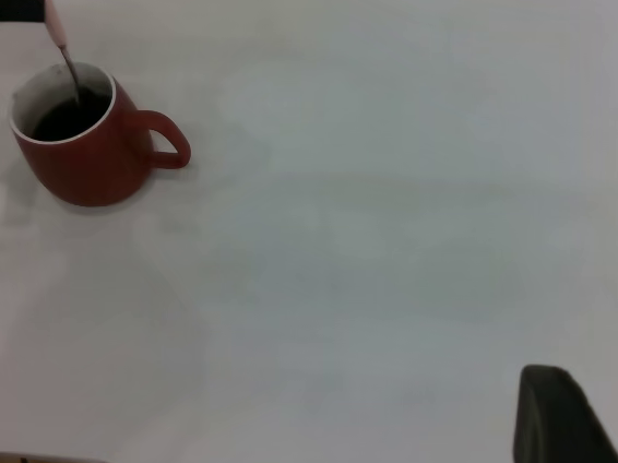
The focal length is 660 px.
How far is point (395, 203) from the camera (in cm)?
57.4
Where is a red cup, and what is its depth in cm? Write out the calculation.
Pixel: (81, 164)
Opposite edges: (58, 64), (131, 195)
Apparent size = sqrt((131 - 58)^2 + (195 - 64)^2) = 150 px
Real size ≈ 11.8 cm
Depth = focal length * real size / apparent size = 660 * 11.8 / 150 = 51.9 cm
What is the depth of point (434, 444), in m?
0.472
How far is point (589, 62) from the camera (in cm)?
65.6
